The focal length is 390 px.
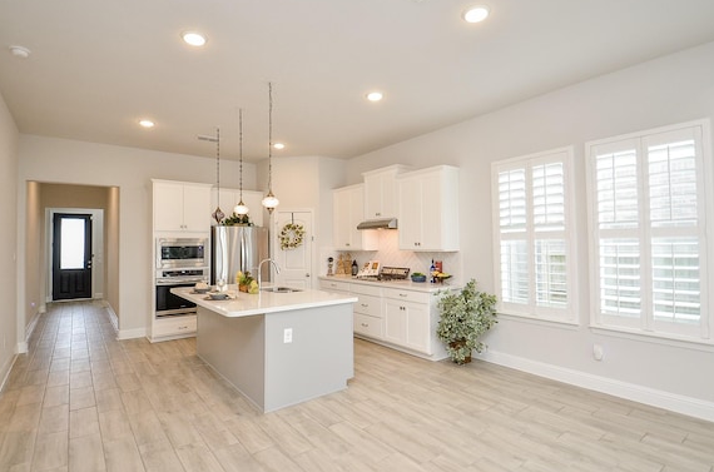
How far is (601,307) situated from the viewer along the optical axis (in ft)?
11.8

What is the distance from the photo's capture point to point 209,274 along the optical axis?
609cm

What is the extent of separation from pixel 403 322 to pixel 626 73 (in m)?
3.40

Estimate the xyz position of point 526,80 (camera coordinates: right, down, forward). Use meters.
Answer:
(1.61, -1.46, 3.73)

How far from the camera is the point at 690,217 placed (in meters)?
3.10

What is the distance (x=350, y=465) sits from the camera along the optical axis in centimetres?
245

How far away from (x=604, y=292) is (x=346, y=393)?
8.45ft

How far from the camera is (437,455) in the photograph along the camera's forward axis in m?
2.55

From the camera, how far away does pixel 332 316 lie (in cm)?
373

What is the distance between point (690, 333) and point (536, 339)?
130cm

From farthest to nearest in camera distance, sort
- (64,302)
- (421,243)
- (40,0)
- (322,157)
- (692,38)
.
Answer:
(64,302) → (322,157) → (421,243) → (692,38) → (40,0)

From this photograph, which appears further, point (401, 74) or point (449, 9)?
point (401, 74)

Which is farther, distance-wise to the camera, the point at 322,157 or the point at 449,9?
the point at 322,157

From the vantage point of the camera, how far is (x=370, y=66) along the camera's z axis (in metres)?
3.44

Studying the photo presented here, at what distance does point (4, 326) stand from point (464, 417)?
15.9 feet

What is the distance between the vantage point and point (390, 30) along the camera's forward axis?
2.87m

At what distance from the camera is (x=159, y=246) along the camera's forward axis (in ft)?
18.7

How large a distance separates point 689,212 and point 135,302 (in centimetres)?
681

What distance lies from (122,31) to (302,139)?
2.97 meters

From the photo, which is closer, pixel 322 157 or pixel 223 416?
pixel 223 416

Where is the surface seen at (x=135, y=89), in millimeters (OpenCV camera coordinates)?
(-2165, -1430, 3882)

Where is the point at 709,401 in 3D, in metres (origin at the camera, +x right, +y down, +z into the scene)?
(2.77, 1.30, 3.00)

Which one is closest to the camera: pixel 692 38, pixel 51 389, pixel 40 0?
pixel 40 0
